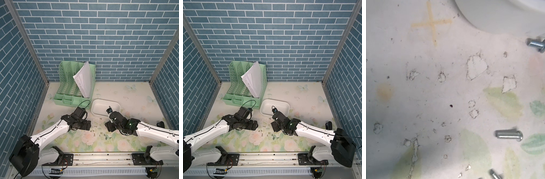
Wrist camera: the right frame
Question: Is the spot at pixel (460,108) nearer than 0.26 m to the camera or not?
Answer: yes

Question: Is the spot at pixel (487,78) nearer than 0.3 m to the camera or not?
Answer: yes

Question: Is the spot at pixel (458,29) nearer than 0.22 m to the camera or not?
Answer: yes

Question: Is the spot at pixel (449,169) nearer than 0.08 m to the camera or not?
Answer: no

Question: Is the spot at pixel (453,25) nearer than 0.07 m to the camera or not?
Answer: no

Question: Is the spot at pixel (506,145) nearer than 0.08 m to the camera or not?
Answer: no

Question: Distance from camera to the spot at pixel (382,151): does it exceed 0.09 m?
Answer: yes

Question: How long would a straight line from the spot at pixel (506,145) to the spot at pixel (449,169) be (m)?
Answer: 0.058

